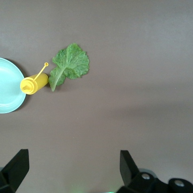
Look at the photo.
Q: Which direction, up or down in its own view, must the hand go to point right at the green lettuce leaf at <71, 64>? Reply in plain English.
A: Judging by the wrist camera, the tool tip reaches alignment with the green lettuce leaf at <71, 64> by moving up.
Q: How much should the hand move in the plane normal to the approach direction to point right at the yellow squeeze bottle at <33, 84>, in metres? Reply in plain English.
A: Before approaching the yellow squeeze bottle at <33, 84>, the arm must first move 0.127m left and 0.064m up.
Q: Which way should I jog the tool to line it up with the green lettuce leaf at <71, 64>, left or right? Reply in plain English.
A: Aligning the TCP with the green lettuce leaf at <71, 64> requires a shift to the left.
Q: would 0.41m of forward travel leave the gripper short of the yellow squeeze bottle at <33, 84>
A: No.
